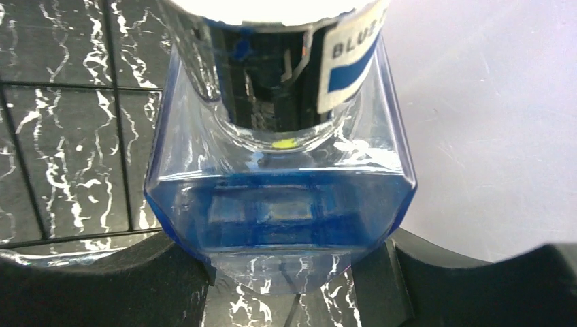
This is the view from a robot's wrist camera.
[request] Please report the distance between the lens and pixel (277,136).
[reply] 2.3 in
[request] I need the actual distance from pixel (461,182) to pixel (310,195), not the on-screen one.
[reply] 15.0 in
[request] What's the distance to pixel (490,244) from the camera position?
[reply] 13.7 in
